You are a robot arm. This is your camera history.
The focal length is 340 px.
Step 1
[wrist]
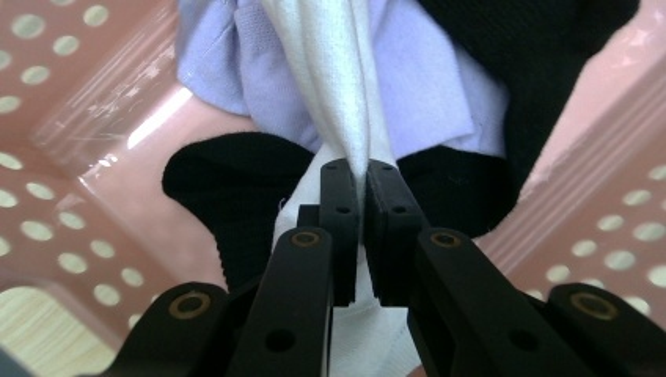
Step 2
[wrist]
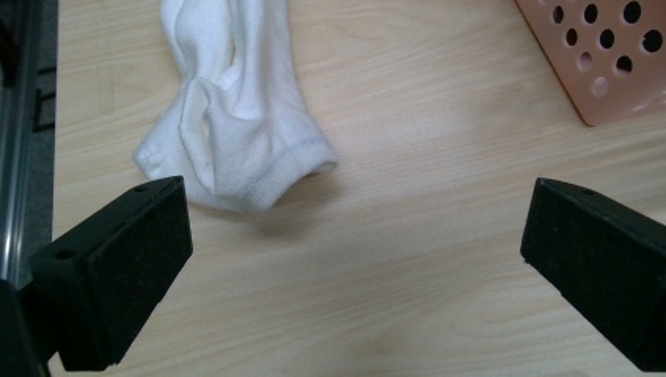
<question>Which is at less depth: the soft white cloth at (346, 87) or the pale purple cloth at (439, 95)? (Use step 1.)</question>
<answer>the soft white cloth</answer>
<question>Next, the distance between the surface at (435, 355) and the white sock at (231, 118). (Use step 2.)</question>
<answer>14.4 centimeters</answer>
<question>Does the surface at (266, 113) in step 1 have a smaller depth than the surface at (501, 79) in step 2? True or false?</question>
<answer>true</answer>
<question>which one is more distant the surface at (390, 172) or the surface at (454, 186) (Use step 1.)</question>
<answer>the surface at (454, 186)</answer>
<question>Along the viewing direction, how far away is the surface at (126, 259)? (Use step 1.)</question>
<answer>13.2 centimeters</answer>
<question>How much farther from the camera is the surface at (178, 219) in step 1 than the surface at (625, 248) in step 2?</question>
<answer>8.3 centimeters</answer>
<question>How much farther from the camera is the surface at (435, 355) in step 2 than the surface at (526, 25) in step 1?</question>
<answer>2.1 centimeters</answer>
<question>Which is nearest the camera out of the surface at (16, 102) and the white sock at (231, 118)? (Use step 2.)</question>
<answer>the white sock at (231, 118)</answer>
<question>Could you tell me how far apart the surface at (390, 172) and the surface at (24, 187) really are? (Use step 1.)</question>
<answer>12.7 centimeters</answer>
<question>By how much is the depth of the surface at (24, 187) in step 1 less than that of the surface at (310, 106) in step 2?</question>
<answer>7.8 centimeters</answer>
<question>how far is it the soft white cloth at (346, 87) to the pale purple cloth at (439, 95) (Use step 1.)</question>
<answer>5.5 centimeters</answer>
